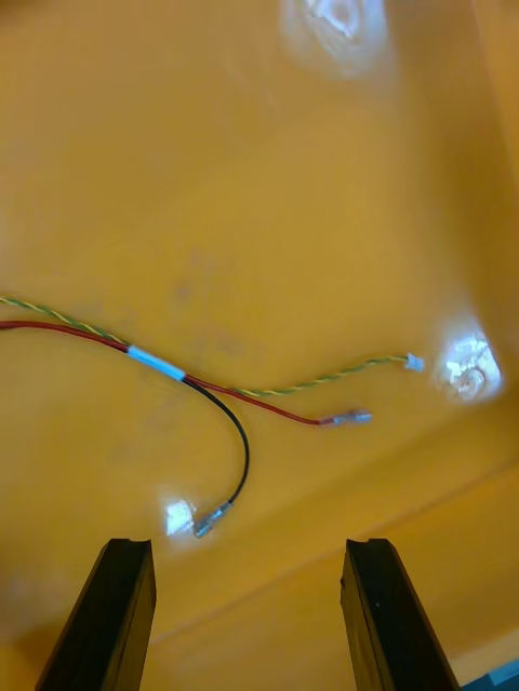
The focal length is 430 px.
**Question:** Say the depth of the point at (x=348, y=328).
**Answer:** It's 18.0cm away.

**Question:** Roughly how far is the point at (x=407, y=611) from the point at (x=104, y=577) in the actual scene?
**Answer:** Close to 6.2cm.

**Question:** How far does the camera sit from the point at (x=407, y=611)?
**Answer:** Depth: 8.1cm.

**Question:** the point at (x=104, y=577) further from lens than the point at (x=198, y=199)
**Answer:** No.

